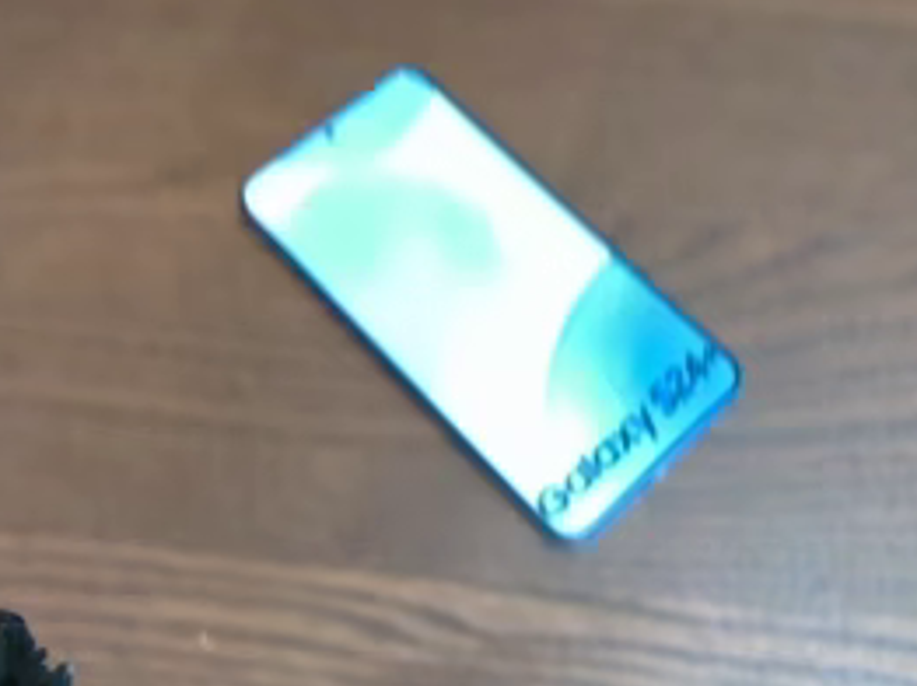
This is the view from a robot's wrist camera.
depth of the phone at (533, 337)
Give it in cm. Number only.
34.2
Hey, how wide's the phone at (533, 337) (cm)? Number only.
7.2
